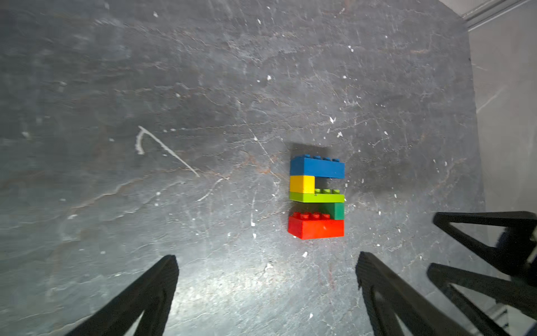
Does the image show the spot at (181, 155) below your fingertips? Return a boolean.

False

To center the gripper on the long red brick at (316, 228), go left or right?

Right

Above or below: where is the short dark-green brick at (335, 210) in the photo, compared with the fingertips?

Above

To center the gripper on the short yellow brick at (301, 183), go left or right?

Right

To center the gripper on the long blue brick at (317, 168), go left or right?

Right

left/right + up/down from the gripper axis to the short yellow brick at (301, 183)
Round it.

Right by 4 cm, then down by 3 cm

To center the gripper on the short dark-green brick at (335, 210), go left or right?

Right

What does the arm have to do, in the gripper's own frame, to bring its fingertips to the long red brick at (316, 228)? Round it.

Right by 6 cm, then down by 7 cm, then forward by 10 cm

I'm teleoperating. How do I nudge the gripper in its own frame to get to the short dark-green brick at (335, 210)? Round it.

Right by 8 cm, then down by 6 cm, then forward by 12 cm

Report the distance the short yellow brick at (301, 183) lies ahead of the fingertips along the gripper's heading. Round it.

12 cm

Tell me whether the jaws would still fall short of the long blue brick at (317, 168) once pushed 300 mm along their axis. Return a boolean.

False

